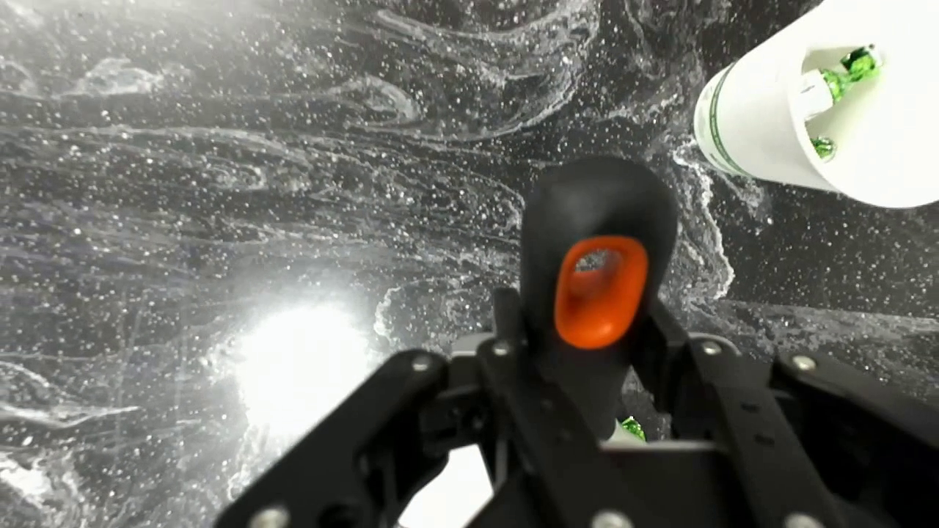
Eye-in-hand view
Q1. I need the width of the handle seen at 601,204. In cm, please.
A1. around 3.7 centimetres

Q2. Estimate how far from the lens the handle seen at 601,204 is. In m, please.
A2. around 0.124 metres

